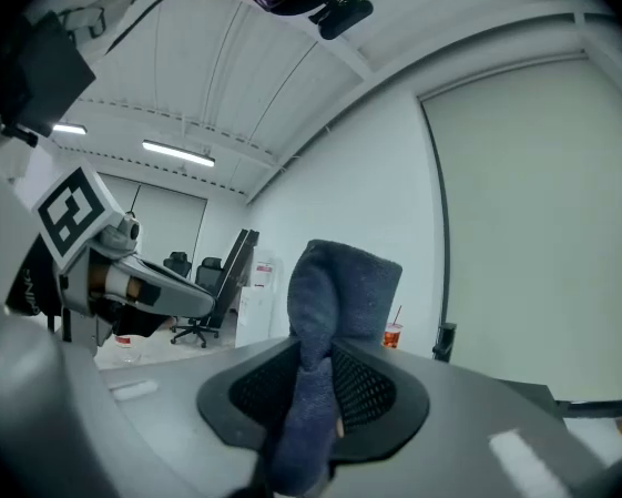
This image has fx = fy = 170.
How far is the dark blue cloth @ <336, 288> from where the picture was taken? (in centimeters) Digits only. 11.0
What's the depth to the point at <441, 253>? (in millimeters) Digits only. 719
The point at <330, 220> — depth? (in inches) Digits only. 50.3
